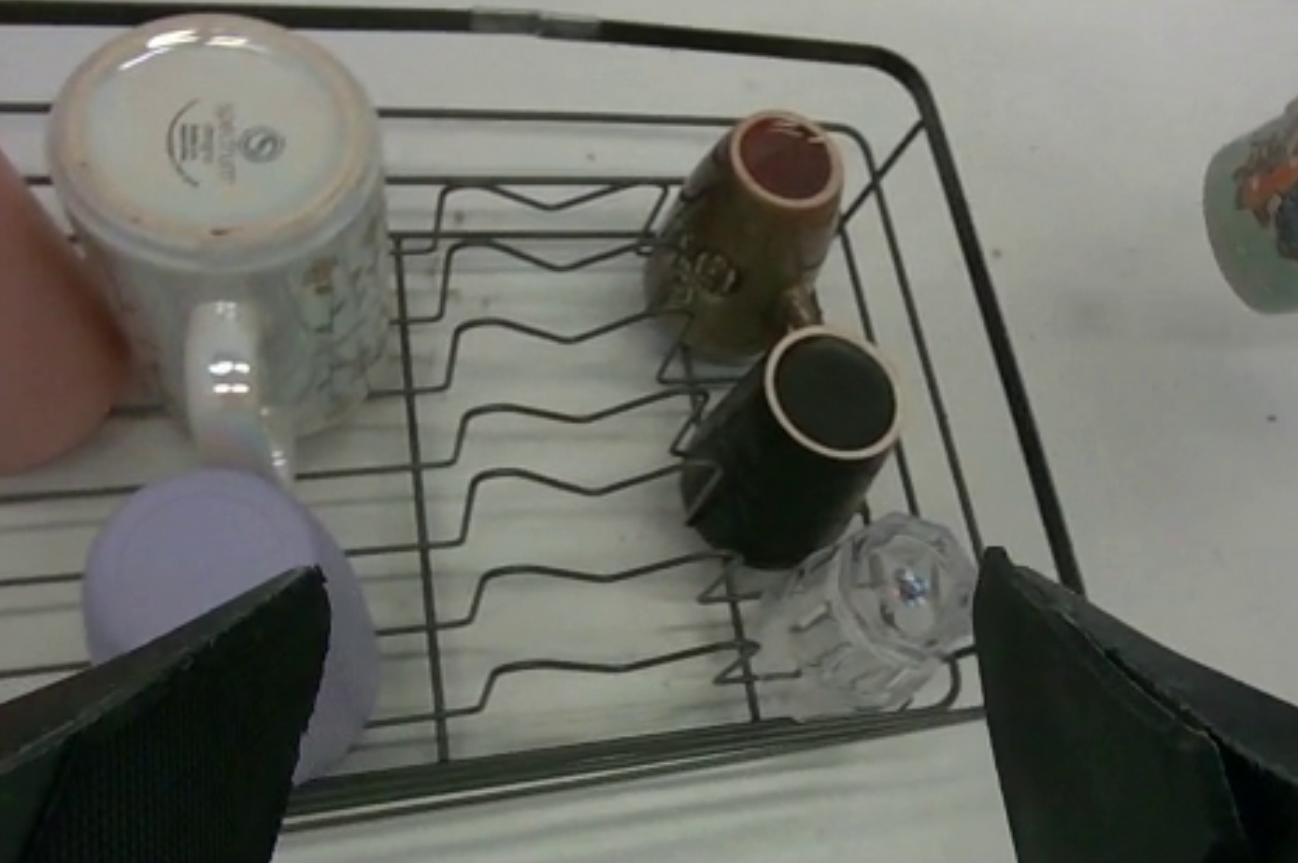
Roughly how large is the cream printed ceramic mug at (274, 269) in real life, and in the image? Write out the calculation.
Physical size ≈ 13.5 cm
Edges: (151, 24), (346, 413)
Size in pixels = sqrt((346 - 151)^2 + (413 - 24)^2) = 435 px
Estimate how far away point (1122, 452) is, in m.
0.50
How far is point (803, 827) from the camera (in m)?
0.40
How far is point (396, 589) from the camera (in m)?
0.40
